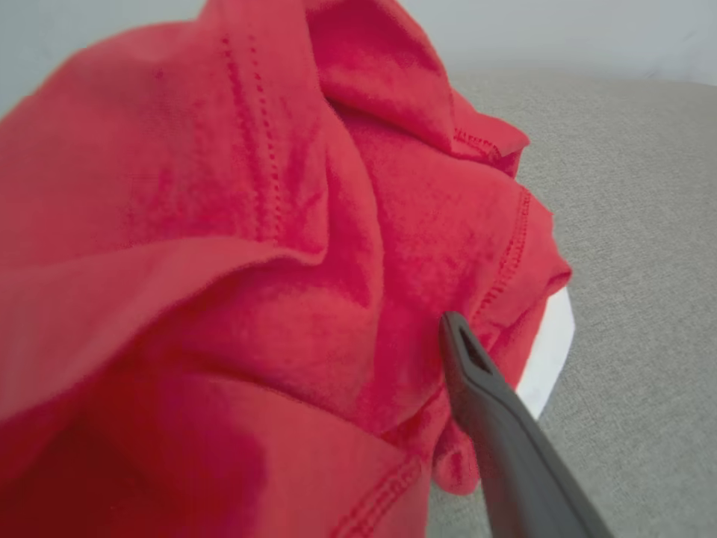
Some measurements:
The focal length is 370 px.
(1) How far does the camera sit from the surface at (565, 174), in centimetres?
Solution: 21.6 centimetres.
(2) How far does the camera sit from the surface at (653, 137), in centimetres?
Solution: 26.2 centimetres.
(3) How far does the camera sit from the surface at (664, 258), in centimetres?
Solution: 19.8 centimetres.
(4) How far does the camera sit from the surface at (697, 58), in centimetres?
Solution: 44.6 centimetres.
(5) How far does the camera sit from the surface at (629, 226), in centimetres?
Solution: 20.5 centimetres.
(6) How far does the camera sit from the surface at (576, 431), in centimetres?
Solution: 13.8 centimetres.
